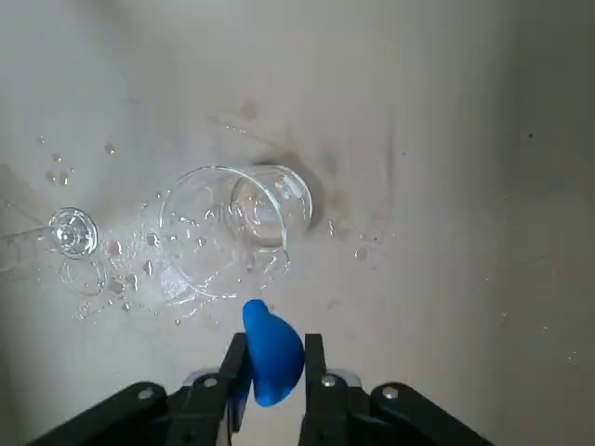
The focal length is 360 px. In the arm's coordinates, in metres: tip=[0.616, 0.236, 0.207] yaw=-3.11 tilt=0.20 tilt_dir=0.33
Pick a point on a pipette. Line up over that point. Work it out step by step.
Pipette: at (271, 353)
Going straight down, the gripper lands at: (279, 350)
Gap right in the image ≈ 0.002 m
Gap up in the image ≈ 0.008 m
Image right, in the arm's axes = (cos(yaw), sin(yaw)) = (cos(-3.11), sin(-3.11)) = (-1.000, -0.032)
Image up, in the arm's axes = (-sin(yaw), cos(yaw)) = (0.032, -1.000)
Move = gap right × image right + gap up × image up = 0.002 × (-1.000, -0.032) + 0.008 × (0.032, -1.000) = (-0.002, -0.008) m
Goal = tip + move = (0.616, 0.236) + (-0.002, -0.008) = (0.614, 0.228) m
Length of the move = √((-0.002)² + (-0.008)²) = 0.008 m
Lined up already (within 0.02 m)? 0.008 < 0.02, so yes
